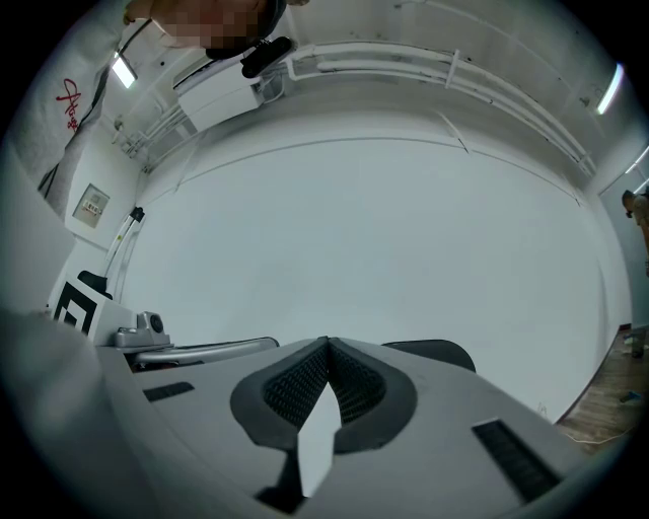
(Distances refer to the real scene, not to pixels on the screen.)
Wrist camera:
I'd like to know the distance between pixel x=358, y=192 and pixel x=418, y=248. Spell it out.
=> Thirty-eight centimetres.
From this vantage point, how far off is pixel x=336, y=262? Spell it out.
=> Fifty-nine centimetres.
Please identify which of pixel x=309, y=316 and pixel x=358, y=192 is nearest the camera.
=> Pixel x=309, y=316.
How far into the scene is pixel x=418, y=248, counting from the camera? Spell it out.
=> Fifty-six centimetres.
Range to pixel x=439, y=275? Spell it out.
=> Fifty-one centimetres.
